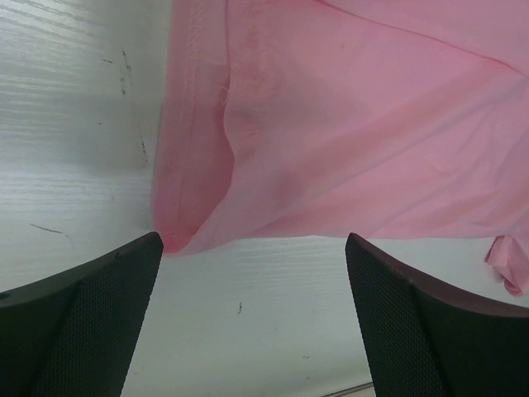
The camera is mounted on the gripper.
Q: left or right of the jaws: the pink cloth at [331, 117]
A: Right
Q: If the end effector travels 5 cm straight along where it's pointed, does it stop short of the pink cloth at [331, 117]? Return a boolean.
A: True
